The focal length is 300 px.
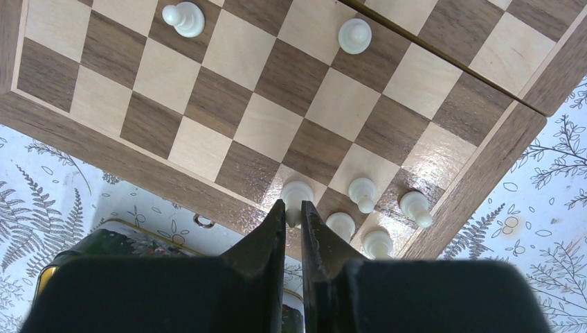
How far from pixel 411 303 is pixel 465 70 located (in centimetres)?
16.0

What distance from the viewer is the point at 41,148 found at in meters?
0.21

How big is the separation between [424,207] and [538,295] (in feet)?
0.47

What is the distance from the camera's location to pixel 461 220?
0.18m

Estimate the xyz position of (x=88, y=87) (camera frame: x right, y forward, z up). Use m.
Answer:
(-0.117, 0.166, 0.046)

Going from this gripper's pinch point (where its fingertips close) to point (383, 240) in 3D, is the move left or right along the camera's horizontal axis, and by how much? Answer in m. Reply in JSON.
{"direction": "right", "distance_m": 0.053}

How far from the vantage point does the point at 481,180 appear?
0.17m

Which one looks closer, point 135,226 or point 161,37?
point 161,37

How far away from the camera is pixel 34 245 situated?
0.771 ft

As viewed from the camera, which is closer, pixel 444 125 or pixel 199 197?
pixel 444 125

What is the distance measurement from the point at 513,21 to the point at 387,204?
0.362ft

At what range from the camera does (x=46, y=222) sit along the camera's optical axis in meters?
0.23

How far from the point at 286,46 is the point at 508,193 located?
0.17 meters

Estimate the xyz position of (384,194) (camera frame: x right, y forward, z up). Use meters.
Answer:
(0.052, 0.176, -0.014)

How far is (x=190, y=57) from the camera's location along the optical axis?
157mm

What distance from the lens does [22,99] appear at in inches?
6.72

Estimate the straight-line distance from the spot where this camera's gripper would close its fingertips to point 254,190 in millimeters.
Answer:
41

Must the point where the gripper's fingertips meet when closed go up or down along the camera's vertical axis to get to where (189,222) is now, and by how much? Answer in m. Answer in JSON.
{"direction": "down", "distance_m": 0.020}

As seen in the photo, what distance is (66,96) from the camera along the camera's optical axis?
0.553 feet

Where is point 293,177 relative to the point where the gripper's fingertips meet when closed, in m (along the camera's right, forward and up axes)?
(-0.001, 0.027, 0.014)

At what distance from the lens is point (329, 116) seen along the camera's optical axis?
0.536 feet

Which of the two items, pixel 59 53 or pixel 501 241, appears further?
pixel 501 241

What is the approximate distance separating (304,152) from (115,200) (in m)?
0.15

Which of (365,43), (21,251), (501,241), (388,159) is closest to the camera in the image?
(365,43)

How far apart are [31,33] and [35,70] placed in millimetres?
19

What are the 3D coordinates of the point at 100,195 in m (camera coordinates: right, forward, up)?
(-0.144, 0.217, -0.018)

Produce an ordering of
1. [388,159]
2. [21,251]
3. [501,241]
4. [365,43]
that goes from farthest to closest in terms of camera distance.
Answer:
[21,251] > [501,241] > [388,159] > [365,43]
